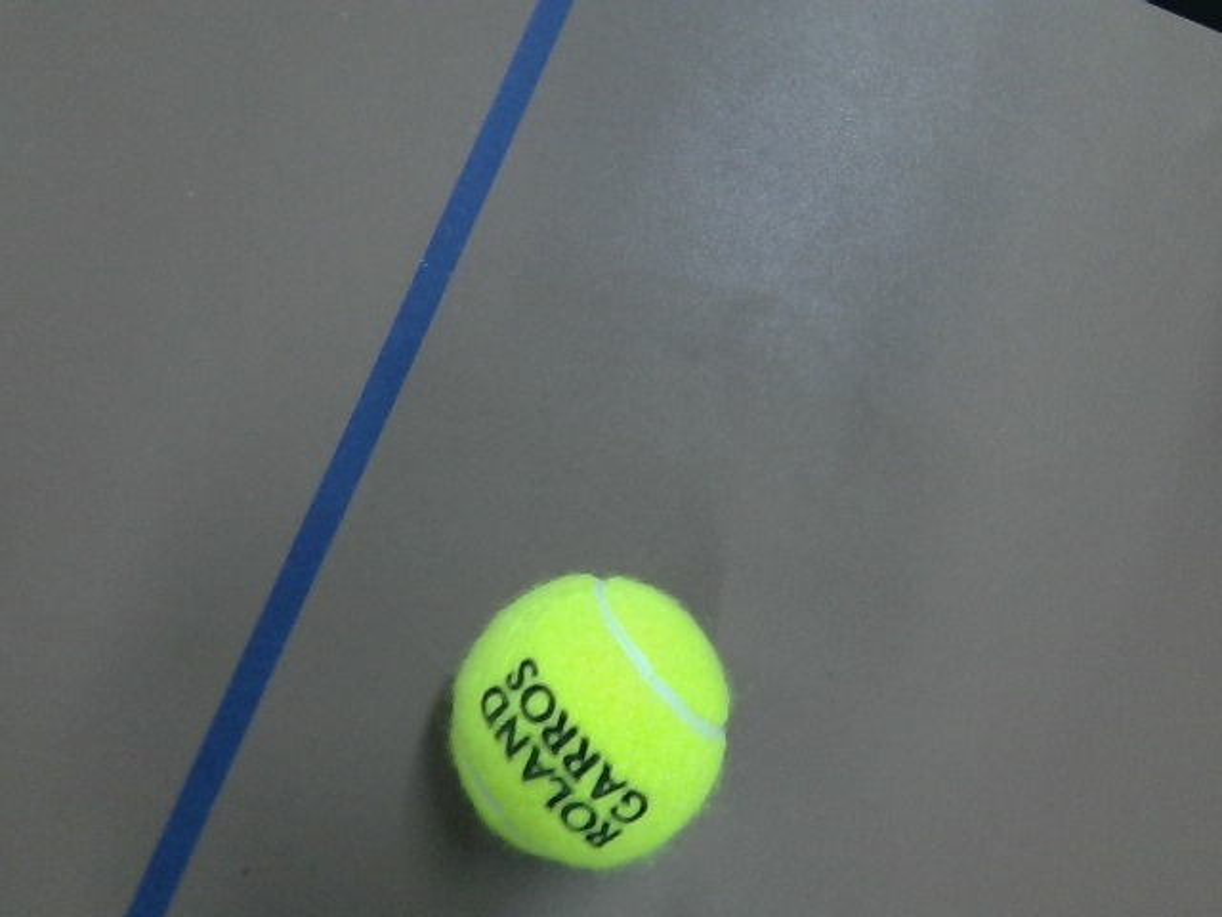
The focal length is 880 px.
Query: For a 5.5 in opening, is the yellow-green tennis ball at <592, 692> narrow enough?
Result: Yes
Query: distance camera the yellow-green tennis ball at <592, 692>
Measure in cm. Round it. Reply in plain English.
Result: Looking through the camera, the yellow-green tennis ball at <592, 692> is about 20 cm away.
